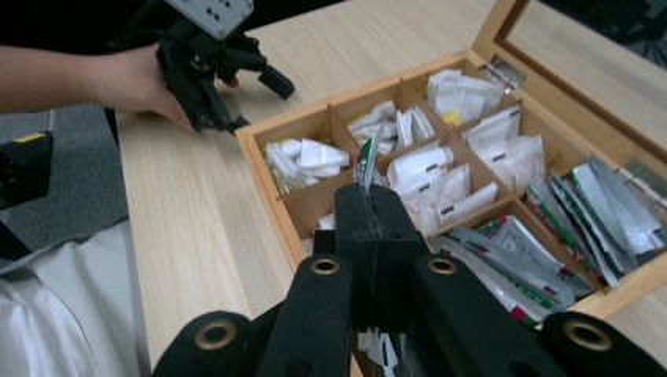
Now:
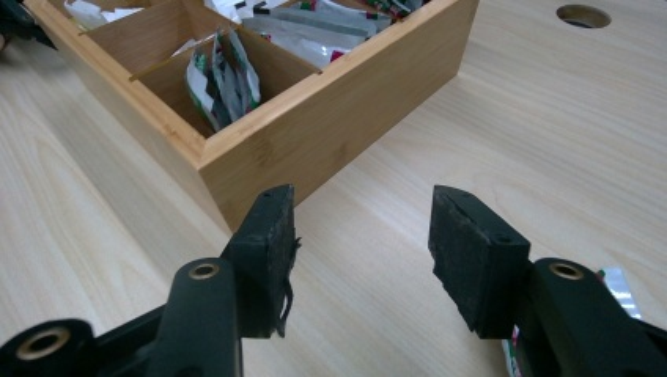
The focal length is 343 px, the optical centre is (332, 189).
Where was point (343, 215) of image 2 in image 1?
out of view
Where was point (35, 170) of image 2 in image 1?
[207, 272]
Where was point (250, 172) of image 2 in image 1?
out of view
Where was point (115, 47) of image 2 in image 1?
[300, 203]
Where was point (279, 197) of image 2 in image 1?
on the gripper
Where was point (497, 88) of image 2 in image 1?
out of view
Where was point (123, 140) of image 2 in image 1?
[279, 262]
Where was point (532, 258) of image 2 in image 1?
out of view
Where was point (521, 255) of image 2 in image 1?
on the gripper
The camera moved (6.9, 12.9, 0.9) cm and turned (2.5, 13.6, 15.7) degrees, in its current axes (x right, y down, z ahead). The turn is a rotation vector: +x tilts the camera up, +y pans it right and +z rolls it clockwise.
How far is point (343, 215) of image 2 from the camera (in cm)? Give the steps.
Same point in image 1: out of view, so can't triangulate
Estimated depth ≈ 20.9 cm
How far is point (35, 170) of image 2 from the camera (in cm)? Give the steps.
Same point in image 1: (207, 272)
Lens distortion: small
With the camera's turn undone = (207, 272) rotated by (-2.5, -13.6, -15.7) degrees = (137, 346)
Disparity in y = 346 − 170 = 176 px
Pixels from centre = 346 − 189 = 157 px
Depth = (focal length × move down − pixels from centre × move ahead) / disparity = (343 × 12.9 − 157 × 0.9) / 176 = (4424.7 − 141.3) / 176 = 4283.4 / 176 = 24.3 cm
